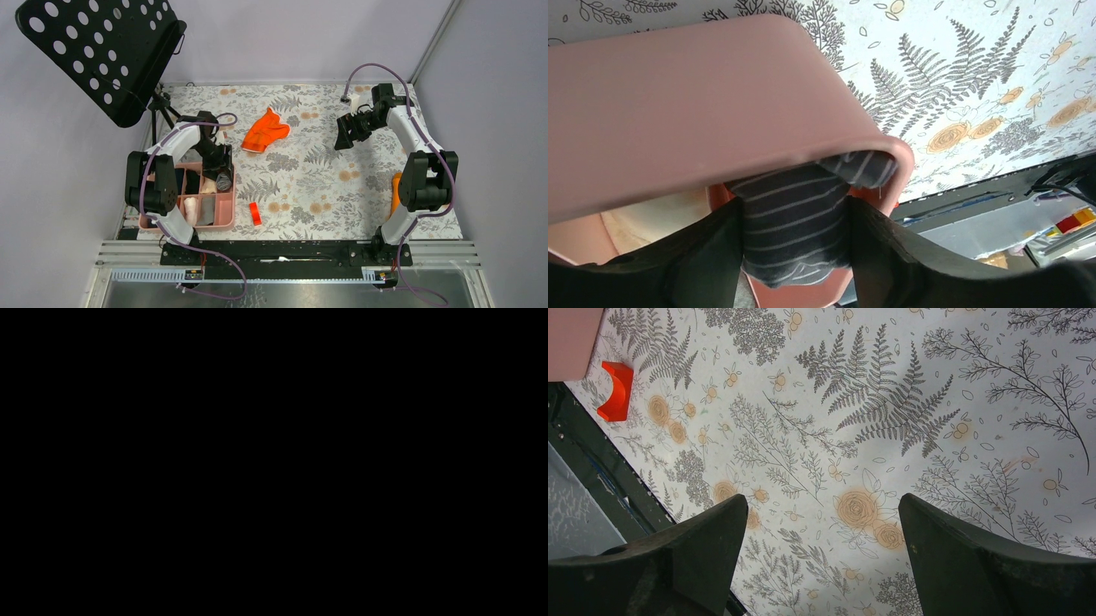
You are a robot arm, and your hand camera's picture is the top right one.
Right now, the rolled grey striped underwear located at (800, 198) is 4 cm from the gripper tips.
